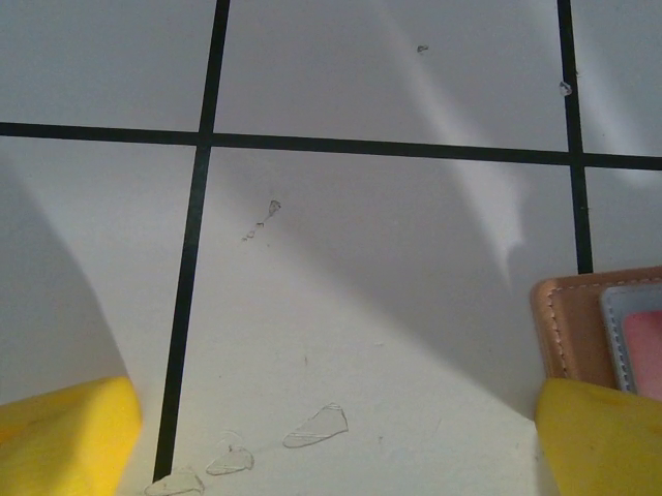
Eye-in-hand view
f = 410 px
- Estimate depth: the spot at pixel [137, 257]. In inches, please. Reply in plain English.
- The spot at pixel [137, 257] is at a depth of 4.0 in.
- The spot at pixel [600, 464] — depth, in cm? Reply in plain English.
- Relative to the camera, the spot at pixel [600, 464] sits at a depth of 7.4 cm.
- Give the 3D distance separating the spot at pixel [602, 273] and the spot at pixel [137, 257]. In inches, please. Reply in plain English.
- A straight line from the spot at pixel [602, 273] to the spot at pixel [137, 257] would be 4.6 in long.
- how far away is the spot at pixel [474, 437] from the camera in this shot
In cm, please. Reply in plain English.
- The estimated depth of the spot at pixel [474, 437] from the camera is 9.4 cm.
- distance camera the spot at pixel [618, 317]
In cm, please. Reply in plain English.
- The distance between the lens and the spot at pixel [618, 317] is 9.7 cm.
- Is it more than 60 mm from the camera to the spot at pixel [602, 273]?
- yes
